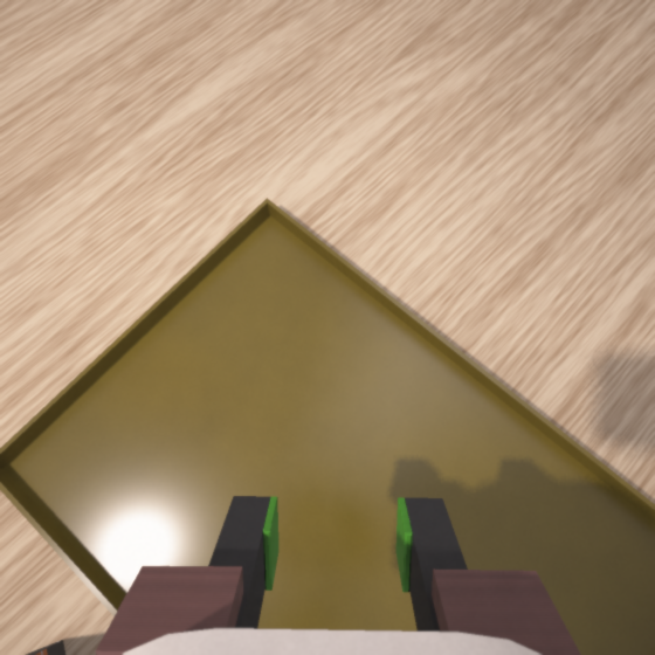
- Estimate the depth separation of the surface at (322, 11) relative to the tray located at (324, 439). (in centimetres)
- 9.9 cm
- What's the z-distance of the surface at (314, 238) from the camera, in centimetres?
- 28.4 cm
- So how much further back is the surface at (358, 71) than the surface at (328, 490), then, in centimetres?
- 9.0 cm
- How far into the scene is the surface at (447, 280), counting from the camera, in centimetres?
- 29.4 cm
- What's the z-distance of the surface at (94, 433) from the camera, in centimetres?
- 26.0 cm
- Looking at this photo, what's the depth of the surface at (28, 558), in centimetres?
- 24.4 cm
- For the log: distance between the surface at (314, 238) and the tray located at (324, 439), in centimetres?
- 11.1 cm
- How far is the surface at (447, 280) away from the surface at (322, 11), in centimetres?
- 22.3 cm
